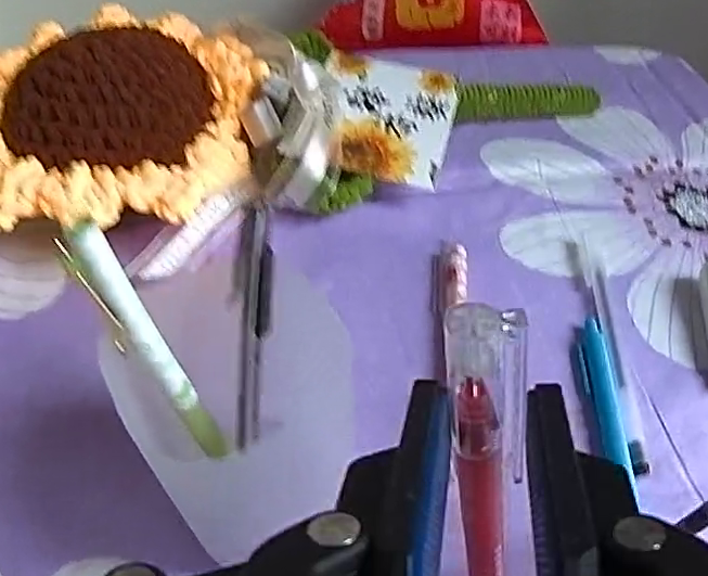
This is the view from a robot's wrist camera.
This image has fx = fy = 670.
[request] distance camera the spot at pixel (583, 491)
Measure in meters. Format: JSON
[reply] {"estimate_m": 0.087}
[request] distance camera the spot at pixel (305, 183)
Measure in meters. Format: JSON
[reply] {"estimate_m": 0.339}
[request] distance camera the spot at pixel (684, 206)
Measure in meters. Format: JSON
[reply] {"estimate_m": 0.373}
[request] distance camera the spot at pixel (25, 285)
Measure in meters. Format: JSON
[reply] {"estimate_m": 0.333}
